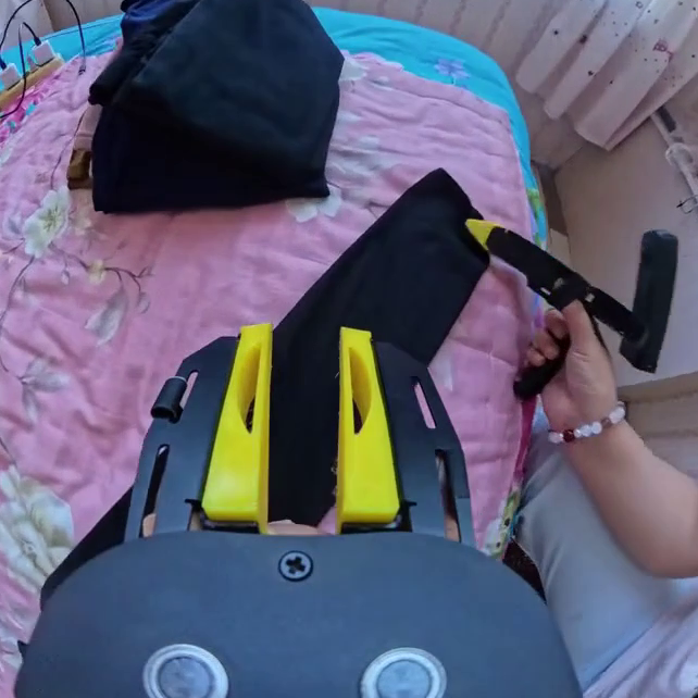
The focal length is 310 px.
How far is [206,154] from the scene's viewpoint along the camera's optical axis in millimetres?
194

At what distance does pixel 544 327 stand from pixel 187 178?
0.34 metres

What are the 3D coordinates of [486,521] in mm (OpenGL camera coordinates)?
(127, -154, -240)

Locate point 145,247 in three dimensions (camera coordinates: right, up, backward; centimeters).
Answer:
(-17.6, 8.7, -21.8)

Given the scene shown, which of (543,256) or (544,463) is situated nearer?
(543,256)

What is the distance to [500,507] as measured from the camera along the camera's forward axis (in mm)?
250

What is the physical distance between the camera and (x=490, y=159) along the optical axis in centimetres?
30.9

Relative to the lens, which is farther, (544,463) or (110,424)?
(544,463)

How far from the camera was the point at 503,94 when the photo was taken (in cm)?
36.4

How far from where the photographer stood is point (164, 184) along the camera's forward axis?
204 mm

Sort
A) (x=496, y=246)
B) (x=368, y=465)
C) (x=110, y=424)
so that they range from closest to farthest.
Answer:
(x=368, y=465), (x=110, y=424), (x=496, y=246)

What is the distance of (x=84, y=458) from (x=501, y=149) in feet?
1.82

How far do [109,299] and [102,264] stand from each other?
0.04 m

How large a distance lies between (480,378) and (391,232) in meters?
0.15

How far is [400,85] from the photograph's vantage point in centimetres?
31.6

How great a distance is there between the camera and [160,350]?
0.674 ft

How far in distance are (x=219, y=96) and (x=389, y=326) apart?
0.765 ft

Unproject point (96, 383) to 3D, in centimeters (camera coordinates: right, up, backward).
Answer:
(-20.2, -3.2, -19.2)

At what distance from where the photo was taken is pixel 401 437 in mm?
81

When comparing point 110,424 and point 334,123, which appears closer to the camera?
point 110,424

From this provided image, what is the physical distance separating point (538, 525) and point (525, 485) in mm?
51

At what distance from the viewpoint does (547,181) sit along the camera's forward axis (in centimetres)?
109.2

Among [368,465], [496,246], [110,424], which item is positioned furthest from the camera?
[496,246]
